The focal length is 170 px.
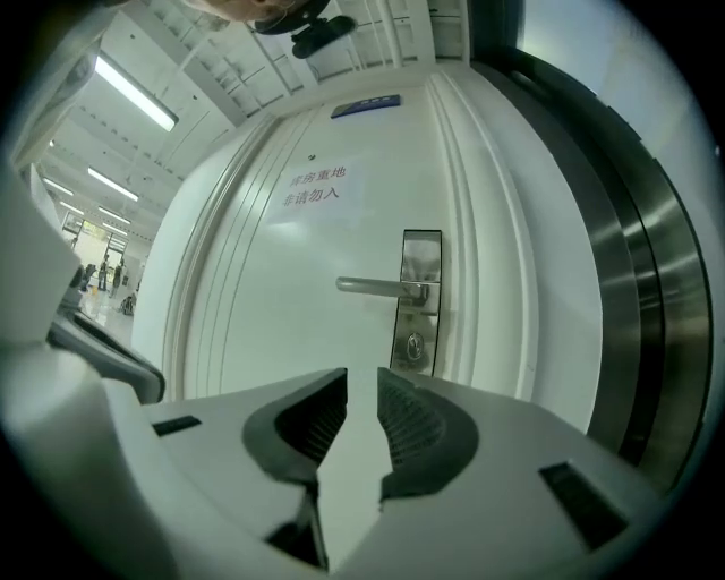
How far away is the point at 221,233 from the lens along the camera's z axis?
0.537m

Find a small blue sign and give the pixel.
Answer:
(364, 107)

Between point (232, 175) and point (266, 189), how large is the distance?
326mm

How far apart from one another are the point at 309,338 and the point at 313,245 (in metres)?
0.208

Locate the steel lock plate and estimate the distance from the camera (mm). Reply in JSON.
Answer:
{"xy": [418, 310], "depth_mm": 279}

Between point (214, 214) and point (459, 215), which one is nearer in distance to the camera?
point (459, 215)

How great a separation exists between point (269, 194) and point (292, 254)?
29.9 cm

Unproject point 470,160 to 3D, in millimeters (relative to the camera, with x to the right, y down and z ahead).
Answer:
(232, -275, 282)

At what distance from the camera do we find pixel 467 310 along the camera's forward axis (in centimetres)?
23.7

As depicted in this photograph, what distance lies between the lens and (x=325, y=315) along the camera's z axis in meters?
0.332

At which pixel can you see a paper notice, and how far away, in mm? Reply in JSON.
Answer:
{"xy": [318, 187], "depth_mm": 431}

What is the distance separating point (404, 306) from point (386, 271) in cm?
7.5

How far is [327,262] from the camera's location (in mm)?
359

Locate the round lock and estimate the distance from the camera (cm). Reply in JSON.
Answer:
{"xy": [416, 342], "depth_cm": 26.8}

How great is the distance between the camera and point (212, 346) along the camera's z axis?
42.1 centimetres

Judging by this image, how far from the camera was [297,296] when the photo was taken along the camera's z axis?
0.362m

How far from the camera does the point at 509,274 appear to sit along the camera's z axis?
215 mm

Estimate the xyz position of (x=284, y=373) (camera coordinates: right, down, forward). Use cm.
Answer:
(-16.8, 18.4, 32.7)

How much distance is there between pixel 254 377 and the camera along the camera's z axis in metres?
0.348

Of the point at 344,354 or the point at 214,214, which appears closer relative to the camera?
the point at 344,354

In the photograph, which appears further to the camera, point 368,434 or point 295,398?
point 368,434
